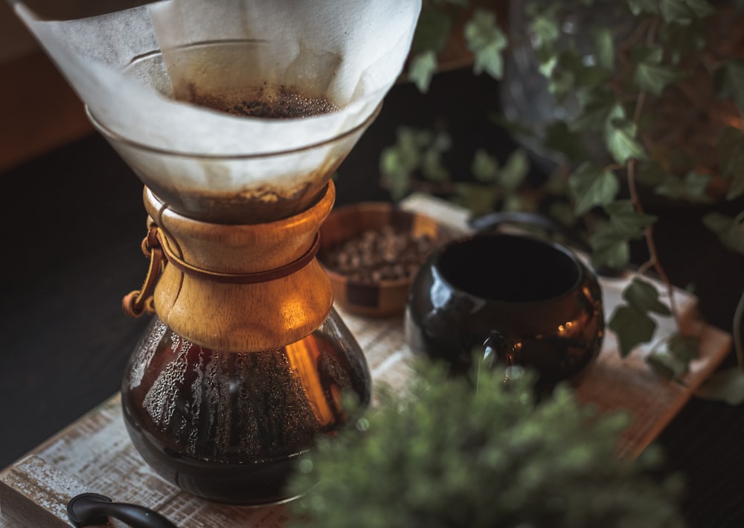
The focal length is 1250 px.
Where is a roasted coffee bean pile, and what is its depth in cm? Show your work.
Location: (379, 255)
Edge pixels: (323, 262), (433, 248)
Span in pixels = sqrt((433 - 323)**2 + (262 - 248)**2) = 111 px
Actual span ~ 7.4 cm
Distance from the camera = focal length * actual span / span in pixels = 1250 * 7.4 / 111 = 83.3 cm
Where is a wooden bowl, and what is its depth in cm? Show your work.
Location: (358, 277)
Edge pixels: (346, 310), (398, 207)
Span in pixels = sqrt((398 - 346)**2 + (310 - 207)**2) = 115 px
Actual span ~ 7.8 cm
Distance from the camera = focal length * actual span / span in pixels = 1250 * 7.8 / 115 = 84.8 cm
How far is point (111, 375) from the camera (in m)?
0.81
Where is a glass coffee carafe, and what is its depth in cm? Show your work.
Location: (237, 314)
Edge pixels: (230, 500), (233, 42)
Span in pixels = sqrt((233 - 230)**2 + (500 - 42)**2) = 458 px
Actual span ~ 22.1 cm
Distance from the camera = focal length * actual span / span in pixels = 1250 * 22.1 / 458 = 60.3 cm
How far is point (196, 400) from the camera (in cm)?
60.7
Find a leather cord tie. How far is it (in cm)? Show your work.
Location: (170, 256)
Edge pixels: (125, 295), (314, 256)
Span in pixels = sqrt((314 - 125)**2 + (295 - 256)**2) = 193 px
Actual span ~ 9.5 cm
Distance from the camera = focal length * actual span / span in pixels = 1250 * 9.5 / 193 = 61.5 cm
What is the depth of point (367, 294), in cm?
77.1
